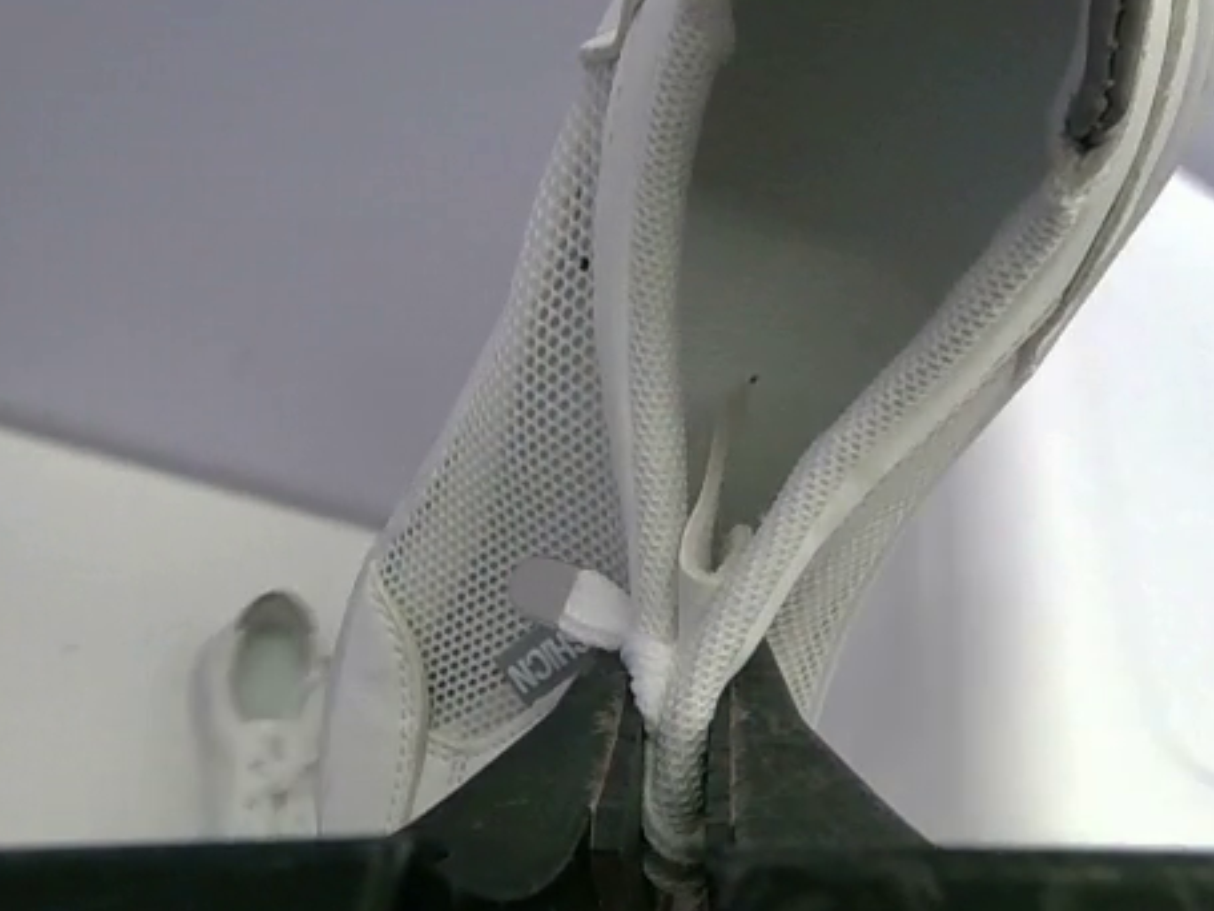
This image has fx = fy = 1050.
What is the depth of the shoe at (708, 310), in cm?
13.1
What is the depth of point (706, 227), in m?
0.131
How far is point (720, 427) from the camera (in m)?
0.137
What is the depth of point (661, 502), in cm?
12.5
